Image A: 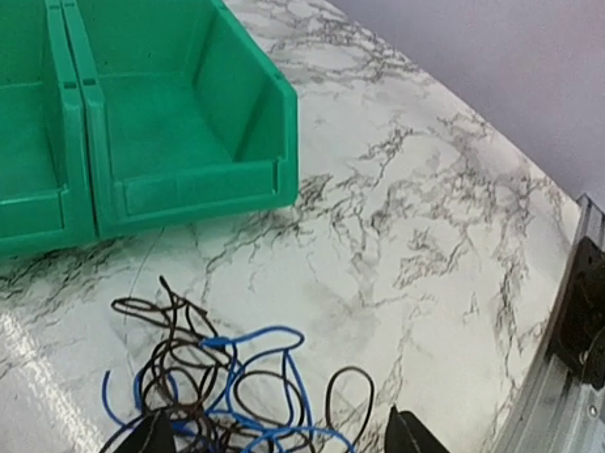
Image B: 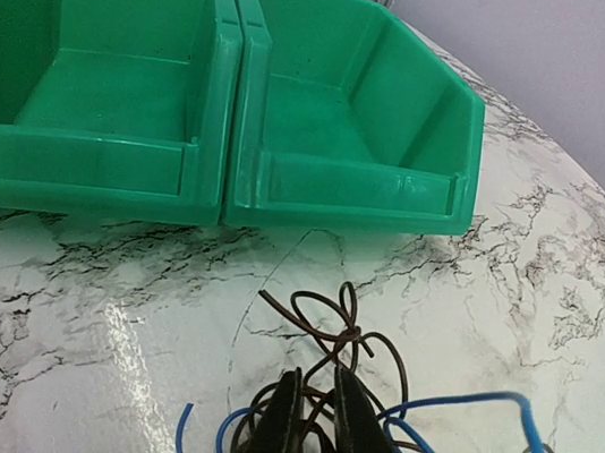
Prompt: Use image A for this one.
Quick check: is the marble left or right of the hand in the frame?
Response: right

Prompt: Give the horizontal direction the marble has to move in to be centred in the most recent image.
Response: right

